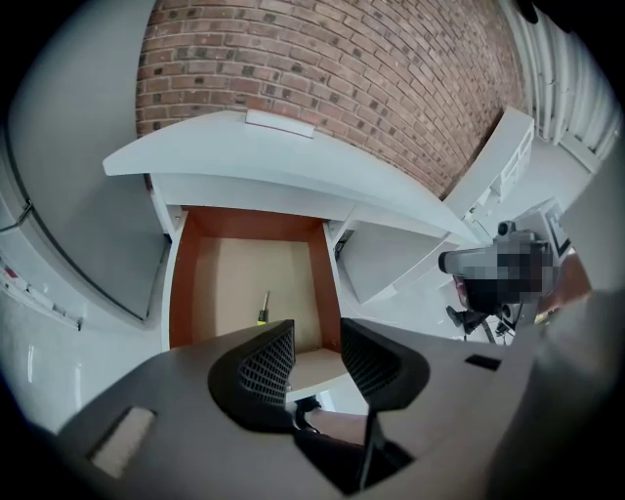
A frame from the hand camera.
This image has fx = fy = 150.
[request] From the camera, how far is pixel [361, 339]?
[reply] around 2.9 in
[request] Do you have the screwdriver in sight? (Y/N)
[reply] Y
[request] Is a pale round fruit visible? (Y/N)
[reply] N
